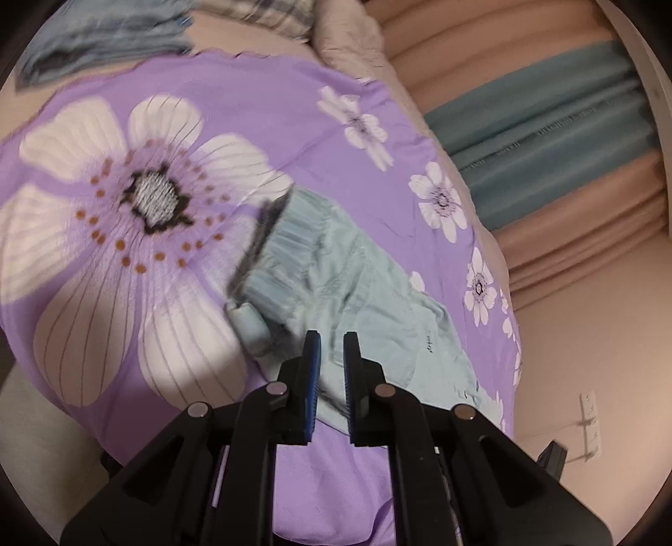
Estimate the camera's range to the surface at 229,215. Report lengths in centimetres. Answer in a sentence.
In this image, the depth of the surface at 229,215 is roughly 16.7 centimetres.
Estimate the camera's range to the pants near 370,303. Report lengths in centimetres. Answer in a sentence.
In this image, the depth of the pants near 370,303 is roughly 22.5 centimetres.
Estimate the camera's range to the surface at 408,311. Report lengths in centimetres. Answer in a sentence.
In this image, the depth of the surface at 408,311 is roughly 27.6 centimetres.
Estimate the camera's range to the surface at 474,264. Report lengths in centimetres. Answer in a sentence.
In this image, the depth of the surface at 474,264 is roughly 68.7 centimetres.
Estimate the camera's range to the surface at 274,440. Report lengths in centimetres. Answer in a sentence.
In this image, the depth of the surface at 274,440 is roughly 6.3 centimetres.
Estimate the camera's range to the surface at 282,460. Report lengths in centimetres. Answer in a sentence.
In this image, the depth of the surface at 282,460 is roughly 12.7 centimetres.
